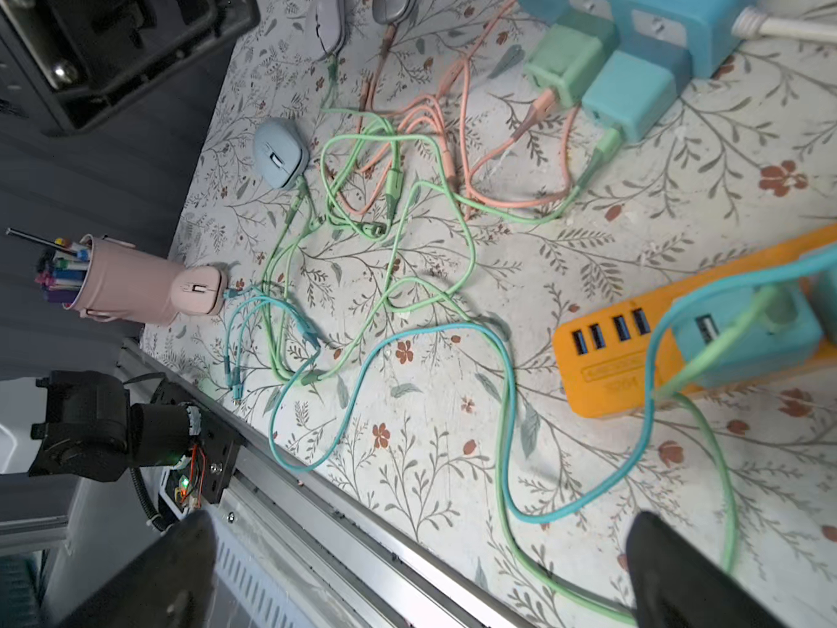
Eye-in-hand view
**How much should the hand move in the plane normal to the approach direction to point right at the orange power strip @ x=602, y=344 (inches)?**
Right: 3.6 in; down: 1.1 in

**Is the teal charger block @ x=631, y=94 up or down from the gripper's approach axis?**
Up

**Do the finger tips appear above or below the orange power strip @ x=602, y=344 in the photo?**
Below

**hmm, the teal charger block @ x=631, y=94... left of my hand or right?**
Right

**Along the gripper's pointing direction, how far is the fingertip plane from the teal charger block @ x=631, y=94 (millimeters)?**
200 mm

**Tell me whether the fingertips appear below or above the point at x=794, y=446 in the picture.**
Below

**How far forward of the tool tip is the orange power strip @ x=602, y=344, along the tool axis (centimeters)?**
12.3 cm

